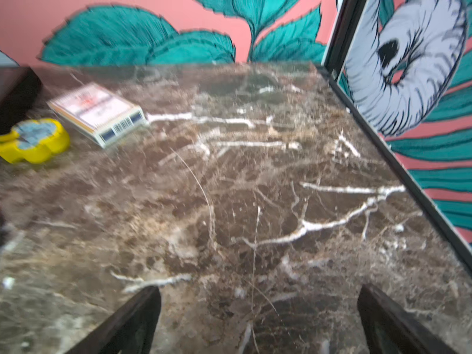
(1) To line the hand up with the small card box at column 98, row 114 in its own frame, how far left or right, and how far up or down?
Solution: Move the gripper 186 mm left and 51 mm up.
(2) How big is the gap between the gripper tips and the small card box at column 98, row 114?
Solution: Looks like 261 mm.
